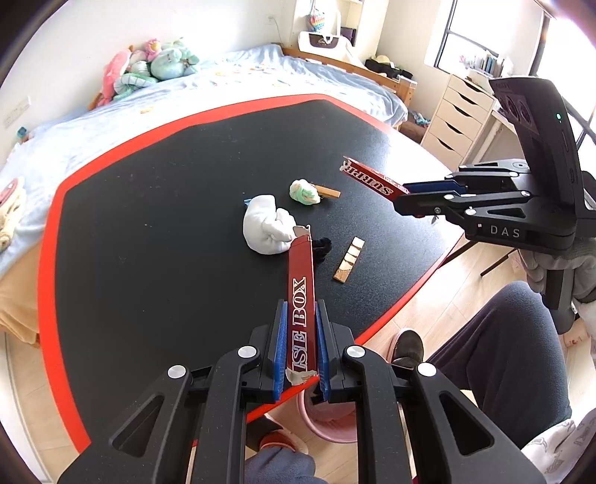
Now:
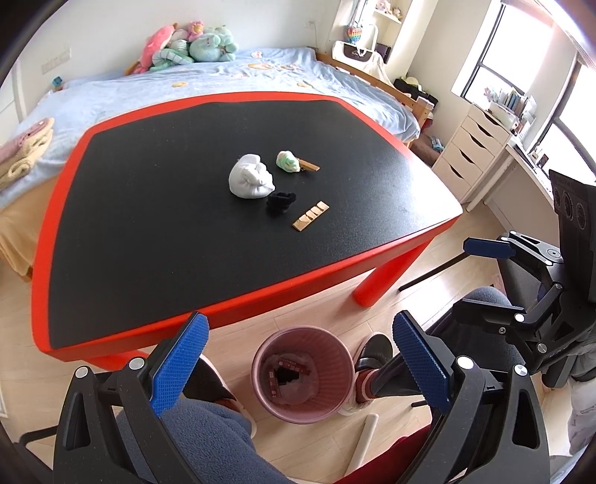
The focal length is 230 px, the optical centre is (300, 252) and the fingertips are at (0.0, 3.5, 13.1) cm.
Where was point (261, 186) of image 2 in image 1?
[290, 241]
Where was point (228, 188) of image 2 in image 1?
[245, 243]
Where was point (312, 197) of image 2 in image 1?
[342, 232]
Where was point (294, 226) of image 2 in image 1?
[336, 278]
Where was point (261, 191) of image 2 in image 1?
[289, 244]
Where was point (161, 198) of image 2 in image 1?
[167, 271]
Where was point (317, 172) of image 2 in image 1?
[338, 198]
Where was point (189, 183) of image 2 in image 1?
[196, 244]
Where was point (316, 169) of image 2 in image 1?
[338, 195]
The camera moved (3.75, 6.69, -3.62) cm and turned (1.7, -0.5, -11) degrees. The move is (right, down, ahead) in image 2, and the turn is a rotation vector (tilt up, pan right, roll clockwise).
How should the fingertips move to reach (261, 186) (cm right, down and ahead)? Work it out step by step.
In image 1: (290, 241)
Lens distortion: small
With the camera's turn undone = (290, 241) rotated by (-1.7, 0.5, 11) degrees = (294, 246)
Parallax in y = 246 - 186 = 60 px
Pixels from centre = 246 - 252 = -6 px
Depth = (focal length * move down - pixels from centre * move ahead) / parallax = (230 * 6.69 - (-6) * (-3.62)) / 60 = (1538.7 - 21.72) / 60 = 1516.98 / 60 = 25.3 cm
Right of the camera ~ -4.5 cm
Down from the camera ~ -7.5 cm
Offset = (right, down, depth) - fingertips = (-4.5, -7.5, 25.3) - (0.0, 3.5, 13.1) = (-4.5, -11.0, 12.2) cm
Between the fingers? no
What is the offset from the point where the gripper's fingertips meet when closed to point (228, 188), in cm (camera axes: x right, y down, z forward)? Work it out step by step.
In image 1: (245, 243)
Lens distortion: too large to triangulate
Estimated depth ~ 26.9 cm
Right of the camera ~ -9.1 cm
Down from the camera ~ -8.1 cm
Offset = (right, down, depth) - fingertips = (-9.1, -8.1, 26.9) - (0.0, 3.5, 13.1) = (-9.1, -11.6, 13.8) cm
Between the fingers? no
